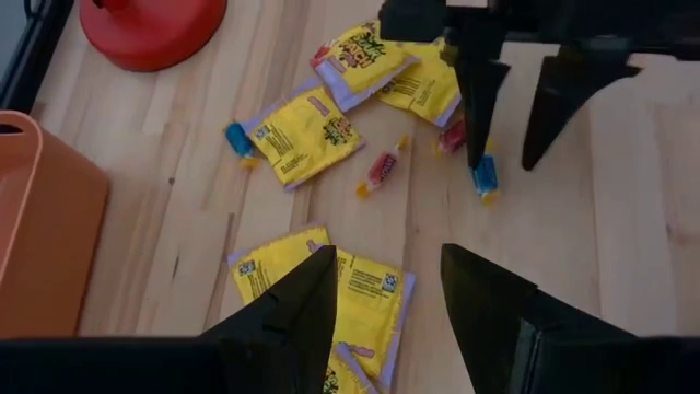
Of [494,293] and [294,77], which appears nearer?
[494,293]

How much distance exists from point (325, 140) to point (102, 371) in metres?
0.270

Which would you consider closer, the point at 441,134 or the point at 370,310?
the point at 370,310

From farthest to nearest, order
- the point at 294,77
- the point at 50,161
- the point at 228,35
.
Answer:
1. the point at 228,35
2. the point at 294,77
3. the point at 50,161

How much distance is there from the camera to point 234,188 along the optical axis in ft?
0.999

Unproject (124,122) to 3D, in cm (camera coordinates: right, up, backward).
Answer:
(-22.0, 7.5, -33.9)

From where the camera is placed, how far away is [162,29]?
33.2cm

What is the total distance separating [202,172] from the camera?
0.313m

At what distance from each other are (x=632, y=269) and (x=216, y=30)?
41.4 cm

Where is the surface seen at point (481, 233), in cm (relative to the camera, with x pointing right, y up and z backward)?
(9.8, -2.6, -26.8)

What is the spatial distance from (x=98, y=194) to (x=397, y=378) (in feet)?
0.944

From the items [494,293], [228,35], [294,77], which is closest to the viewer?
[494,293]

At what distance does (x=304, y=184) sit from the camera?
29.7cm

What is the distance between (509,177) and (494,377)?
23.0 cm

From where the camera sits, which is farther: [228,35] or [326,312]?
[228,35]

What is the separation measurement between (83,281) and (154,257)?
0.059 meters

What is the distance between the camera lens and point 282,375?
54 millimetres

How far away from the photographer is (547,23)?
184mm

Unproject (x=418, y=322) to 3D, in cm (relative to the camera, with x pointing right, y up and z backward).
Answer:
(4.8, -8.9, -25.6)

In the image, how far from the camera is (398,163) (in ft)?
0.956

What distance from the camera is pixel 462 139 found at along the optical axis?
280 mm

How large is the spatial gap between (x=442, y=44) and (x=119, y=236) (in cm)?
32.4

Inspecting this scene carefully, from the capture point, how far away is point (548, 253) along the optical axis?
258mm
